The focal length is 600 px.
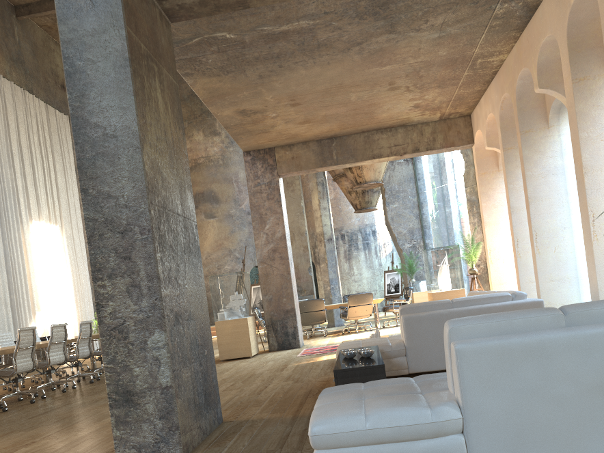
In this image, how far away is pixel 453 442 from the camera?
2565 millimetres

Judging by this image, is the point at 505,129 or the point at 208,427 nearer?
the point at 208,427

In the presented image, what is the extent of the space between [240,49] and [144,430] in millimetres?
4876

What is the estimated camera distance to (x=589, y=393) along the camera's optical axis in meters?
2.54

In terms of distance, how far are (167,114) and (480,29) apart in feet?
15.3

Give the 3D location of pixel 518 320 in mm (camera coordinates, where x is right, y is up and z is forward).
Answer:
(982, -425, 2715)

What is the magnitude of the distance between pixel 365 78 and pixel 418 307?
3.97 meters

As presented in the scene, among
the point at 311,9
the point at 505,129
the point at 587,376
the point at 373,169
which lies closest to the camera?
the point at 587,376

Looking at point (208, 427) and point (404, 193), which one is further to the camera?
point (404, 193)

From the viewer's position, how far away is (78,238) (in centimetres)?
2147

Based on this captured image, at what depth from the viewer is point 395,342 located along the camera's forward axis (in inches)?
233

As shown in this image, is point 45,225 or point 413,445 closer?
point 413,445

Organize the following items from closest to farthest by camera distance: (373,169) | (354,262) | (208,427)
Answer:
1. (208,427)
2. (373,169)
3. (354,262)

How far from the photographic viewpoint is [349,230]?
24830 millimetres

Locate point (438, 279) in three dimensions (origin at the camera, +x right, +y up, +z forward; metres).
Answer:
(6.85, -2.64, 30.12)

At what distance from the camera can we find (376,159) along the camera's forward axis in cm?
1148

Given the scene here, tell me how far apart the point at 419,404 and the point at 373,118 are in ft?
28.0

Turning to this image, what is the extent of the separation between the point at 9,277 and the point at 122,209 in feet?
48.6

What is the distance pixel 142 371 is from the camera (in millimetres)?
3697

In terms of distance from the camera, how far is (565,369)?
2.56 meters

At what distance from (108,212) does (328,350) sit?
6.54m

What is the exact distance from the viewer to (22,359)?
7910 mm

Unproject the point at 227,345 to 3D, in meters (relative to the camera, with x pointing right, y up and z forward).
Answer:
(-1.31, -2.10, 10.44)
